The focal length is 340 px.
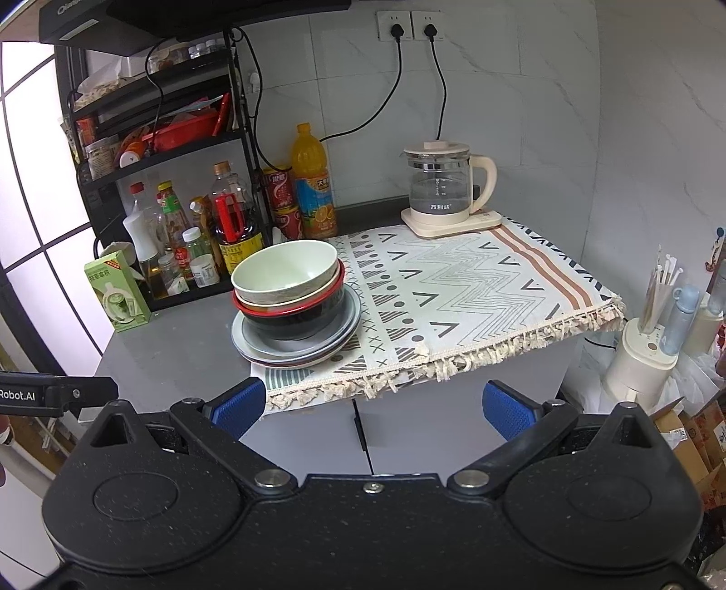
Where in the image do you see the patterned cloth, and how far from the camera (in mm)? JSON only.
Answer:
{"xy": [477, 282], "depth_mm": 595}

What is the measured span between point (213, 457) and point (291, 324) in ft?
1.241

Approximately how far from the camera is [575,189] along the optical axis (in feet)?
3.381

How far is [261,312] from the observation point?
410 millimetres

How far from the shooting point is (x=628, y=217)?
0.918 meters

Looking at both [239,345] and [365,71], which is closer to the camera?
[239,345]

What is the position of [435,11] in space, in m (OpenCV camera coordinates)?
(0.158, -0.725, 0.609)

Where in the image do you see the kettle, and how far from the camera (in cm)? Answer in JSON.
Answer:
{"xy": [443, 191], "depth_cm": 69.9}

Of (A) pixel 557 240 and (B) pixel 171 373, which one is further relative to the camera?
(A) pixel 557 240

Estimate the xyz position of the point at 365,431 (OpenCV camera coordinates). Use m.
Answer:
(-0.014, 0.235, 0.574)

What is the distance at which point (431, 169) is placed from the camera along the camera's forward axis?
681mm

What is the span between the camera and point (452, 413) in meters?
0.617

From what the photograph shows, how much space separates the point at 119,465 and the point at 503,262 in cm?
67.8

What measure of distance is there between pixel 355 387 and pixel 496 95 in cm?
85.4

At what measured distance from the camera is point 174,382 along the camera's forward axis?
0.469m

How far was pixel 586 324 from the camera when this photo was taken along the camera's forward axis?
515 millimetres

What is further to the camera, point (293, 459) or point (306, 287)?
point (293, 459)

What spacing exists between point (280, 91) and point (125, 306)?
0.588m

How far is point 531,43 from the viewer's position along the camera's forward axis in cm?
70.0
